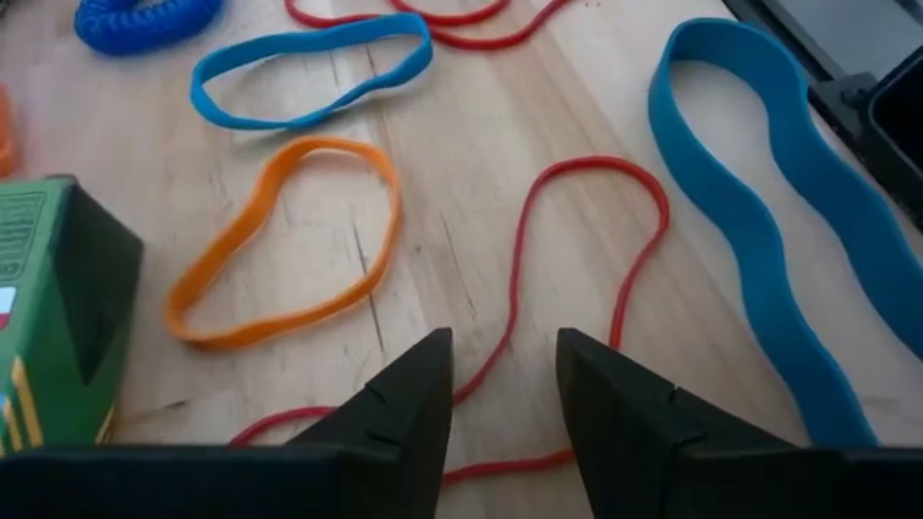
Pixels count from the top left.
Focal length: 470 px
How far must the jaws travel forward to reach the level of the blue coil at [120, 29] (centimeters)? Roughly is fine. around 6 cm
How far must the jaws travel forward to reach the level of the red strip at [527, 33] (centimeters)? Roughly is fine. around 8 cm
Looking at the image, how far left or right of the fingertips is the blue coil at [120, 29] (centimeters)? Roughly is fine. left by 12 cm
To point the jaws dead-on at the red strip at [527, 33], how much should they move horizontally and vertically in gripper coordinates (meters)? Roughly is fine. right by 0.01 m, up by 0.07 m
